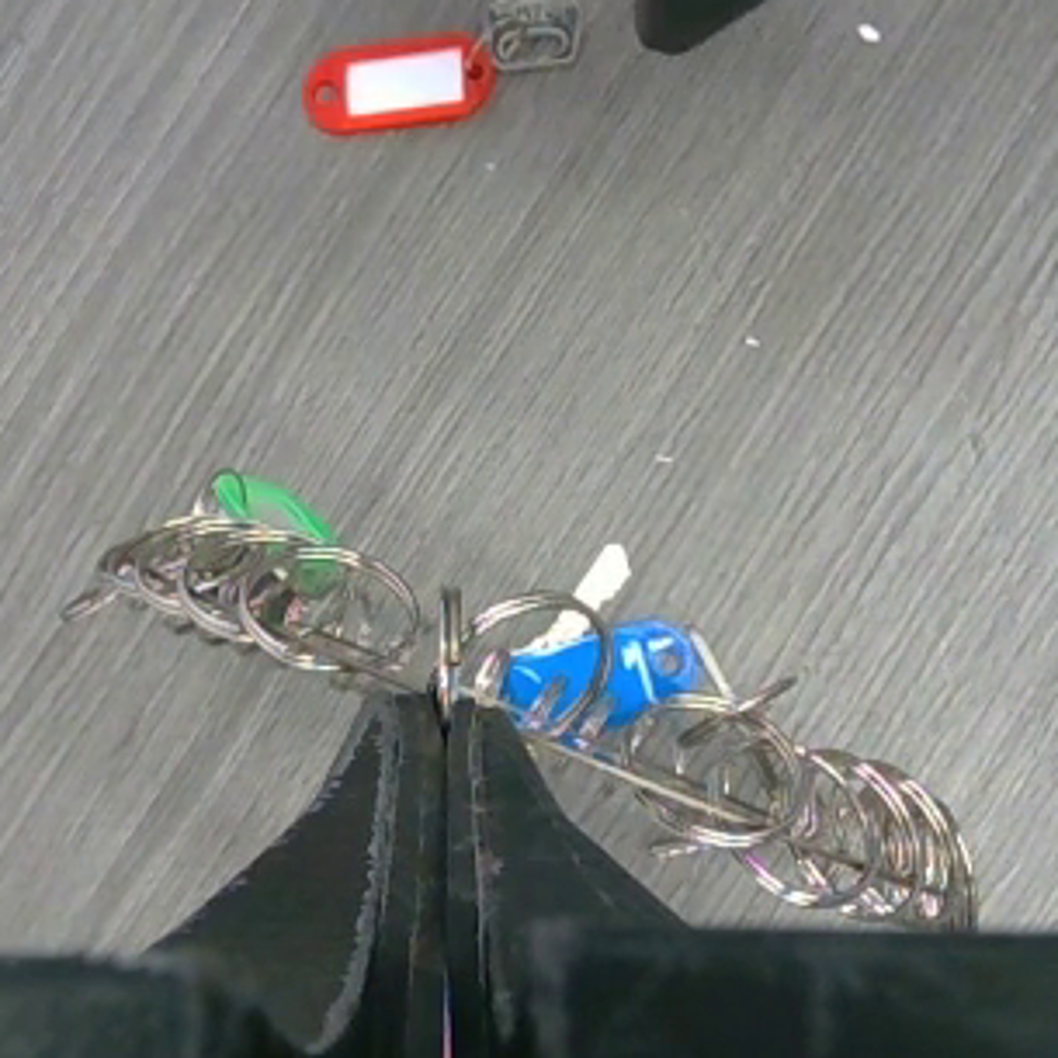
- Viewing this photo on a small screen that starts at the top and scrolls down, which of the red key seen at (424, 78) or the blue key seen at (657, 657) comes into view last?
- The blue key
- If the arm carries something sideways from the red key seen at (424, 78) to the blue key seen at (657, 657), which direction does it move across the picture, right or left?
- Right
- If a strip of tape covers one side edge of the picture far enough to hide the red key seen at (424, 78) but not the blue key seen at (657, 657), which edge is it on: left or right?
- Left
